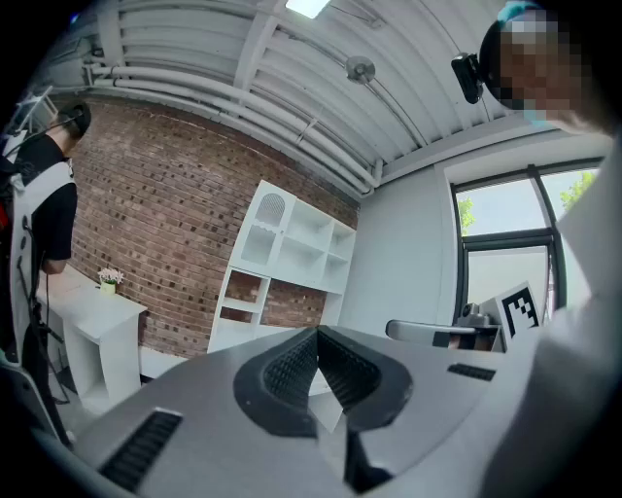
- Along the viewing direction, how far away is point (234,144)?
[1] 1.130 m
[2] 2.121 m
- 1
- For this photo, is point (416,269) or point (247,250) closer to the camera?
[1] point (247,250)
[2] point (416,269)
- 1
- Need the closer of point (419,190) and point (260,117) to the camera.
[1] point (419,190)
[2] point (260,117)
- 2
- In terms of depth, which comes first from the camera: point (189,295) or point (328,193)?
[1] point (189,295)
[2] point (328,193)
- 1
